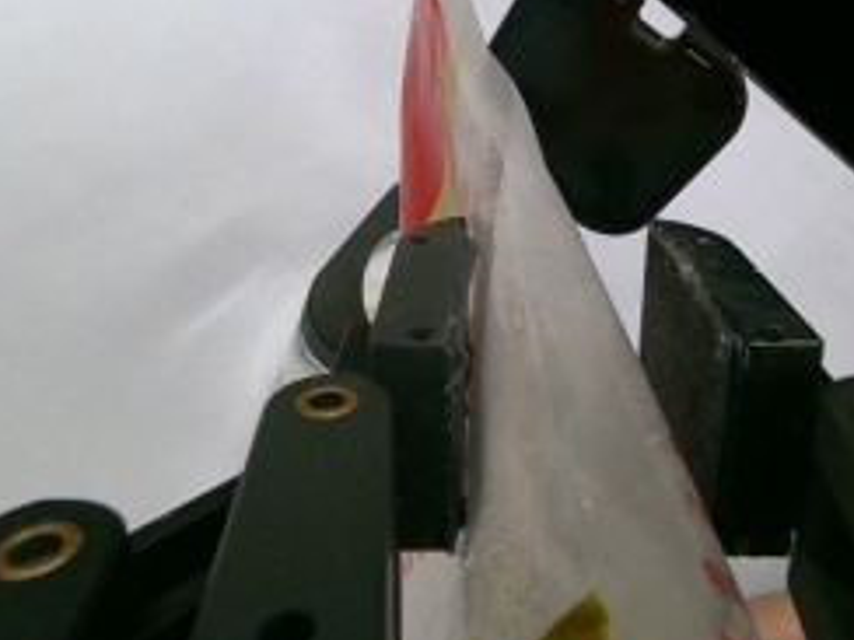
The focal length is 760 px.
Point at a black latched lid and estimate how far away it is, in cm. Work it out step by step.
Pixel: (635, 92)
Opposite edges: (516, 0), (692, 176)
Apparent size = sqrt((692 - 516)**2 + (176 - 0)**2) = 249 px
Actual size ~ 7.2 cm
Depth = focal length * actual size / apparent size = 760 * 7.2 / 249 = 22.0 cm
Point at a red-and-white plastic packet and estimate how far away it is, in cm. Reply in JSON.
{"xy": [579, 473], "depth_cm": 7.5}
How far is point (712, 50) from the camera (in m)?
0.20
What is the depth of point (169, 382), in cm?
27.0
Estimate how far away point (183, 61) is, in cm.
33.1
